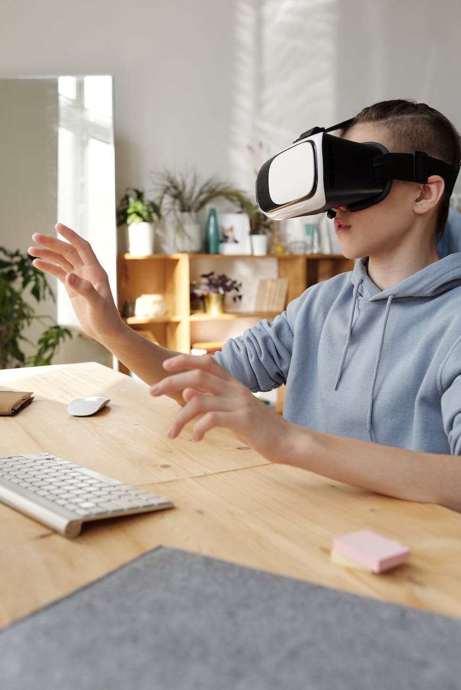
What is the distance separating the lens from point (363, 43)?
433 centimetres

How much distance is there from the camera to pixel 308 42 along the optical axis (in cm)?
421

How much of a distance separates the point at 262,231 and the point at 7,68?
5.45 ft

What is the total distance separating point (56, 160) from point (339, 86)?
192cm

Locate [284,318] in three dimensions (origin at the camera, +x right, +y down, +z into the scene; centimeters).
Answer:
(13, -6, 160)

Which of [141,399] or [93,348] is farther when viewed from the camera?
[93,348]

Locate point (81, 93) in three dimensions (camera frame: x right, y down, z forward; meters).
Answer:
(-0.77, -1.31, 3.49)

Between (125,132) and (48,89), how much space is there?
50 cm

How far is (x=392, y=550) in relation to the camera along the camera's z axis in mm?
664

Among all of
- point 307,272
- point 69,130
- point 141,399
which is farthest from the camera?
point 307,272

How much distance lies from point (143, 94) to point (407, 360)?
3091mm

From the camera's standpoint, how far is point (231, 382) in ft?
2.90

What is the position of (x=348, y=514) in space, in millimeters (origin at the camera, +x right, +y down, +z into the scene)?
(143, 207, 817)

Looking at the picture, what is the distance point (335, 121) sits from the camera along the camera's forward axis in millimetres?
4285

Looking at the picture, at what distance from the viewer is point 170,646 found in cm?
51

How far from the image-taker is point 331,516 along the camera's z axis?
0.81m

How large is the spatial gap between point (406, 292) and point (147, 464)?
1.97 ft

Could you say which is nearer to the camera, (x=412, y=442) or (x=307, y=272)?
(x=412, y=442)

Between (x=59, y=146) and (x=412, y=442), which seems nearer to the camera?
(x=412, y=442)

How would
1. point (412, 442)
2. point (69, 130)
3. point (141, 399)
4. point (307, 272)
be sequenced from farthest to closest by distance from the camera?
1. point (307, 272)
2. point (69, 130)
3. point (141, 399)
4. point (412, 442)

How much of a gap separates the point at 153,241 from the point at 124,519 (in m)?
3.24

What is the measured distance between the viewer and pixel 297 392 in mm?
1521

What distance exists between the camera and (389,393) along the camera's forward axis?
126 cm
